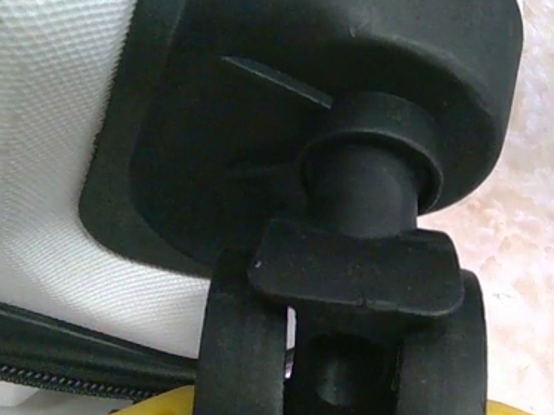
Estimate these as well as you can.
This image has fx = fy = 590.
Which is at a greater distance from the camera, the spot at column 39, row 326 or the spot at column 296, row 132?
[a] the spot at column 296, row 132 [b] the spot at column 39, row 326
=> b
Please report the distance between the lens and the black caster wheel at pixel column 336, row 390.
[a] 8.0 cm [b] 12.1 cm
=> a
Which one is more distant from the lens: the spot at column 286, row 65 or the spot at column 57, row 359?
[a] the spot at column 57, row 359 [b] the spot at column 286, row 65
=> a
